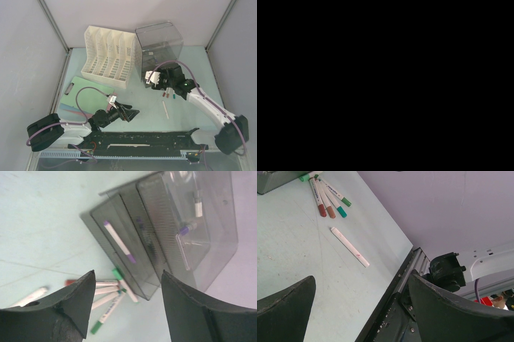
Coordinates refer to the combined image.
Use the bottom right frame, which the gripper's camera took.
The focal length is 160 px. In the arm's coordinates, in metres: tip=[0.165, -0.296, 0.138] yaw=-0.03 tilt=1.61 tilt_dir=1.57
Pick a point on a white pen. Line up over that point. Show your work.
White pen: at (349, 247)
Where the gripper would land: (298, 320)
Error right in the picture ~ 0.068 m
Error up in the picture ~ 0.188 m
Picture right, in the arm's axes = (cos(yaw), sin(yaw)) = (cos(-0.03), sin(-0.03)) = (1.000, -0.030)
Picture up, in the arm's axes = (-sin(yaw), cos(yaw)) = (0.030, 1.000)
Move = error right * picture right + error up * picture up = 0.068 * (1.000, -0.030) + 0.188 * (0.030, 1.000) = (0.074, 0.186) m
Goal = tip + move = (0.165, -0.296) + (0.074, 0.186) = (0.239, -0.110) m
Length of the move = sqrt(0.074**2 + 0.186**2) = 0.200 m
Lined up to begin with (within 0.02 m)? 0.200 >= 0.02, so no
